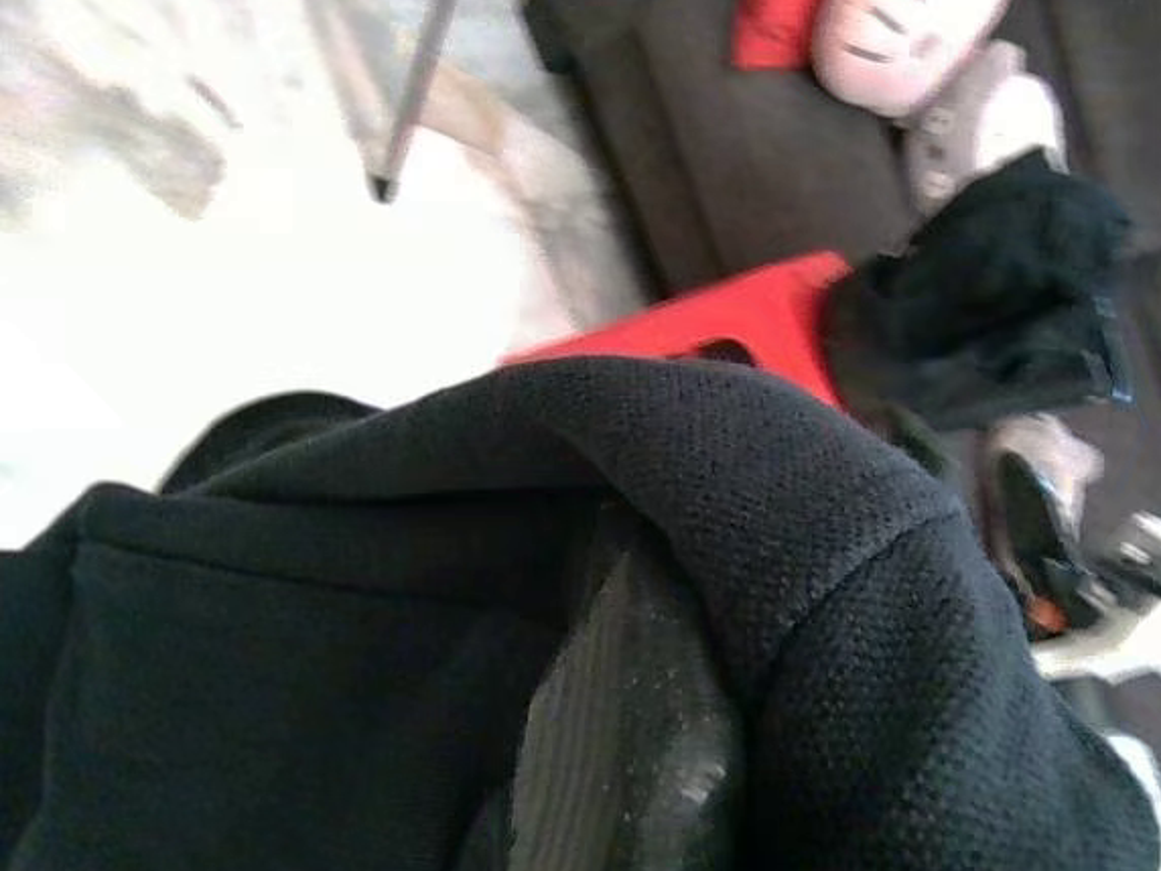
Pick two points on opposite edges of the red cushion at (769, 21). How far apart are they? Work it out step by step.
Real size ~ 10.6 cm
Endpoints: (735, 21), (814, 21)
Size in the image = 814 - 735 = 79 px
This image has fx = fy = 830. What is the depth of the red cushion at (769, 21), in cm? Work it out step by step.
Distance = focal length * real size / size in the image = 830 * 10.6 / 79 = 111.4 cm
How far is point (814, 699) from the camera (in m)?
0.052
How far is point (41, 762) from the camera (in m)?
0.129
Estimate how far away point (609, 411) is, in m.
0.074
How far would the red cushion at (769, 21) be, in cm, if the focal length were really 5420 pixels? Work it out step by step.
Distance = focal length * real size / size in the image = 5420 * 10.6 / 79 = 727.2 cm
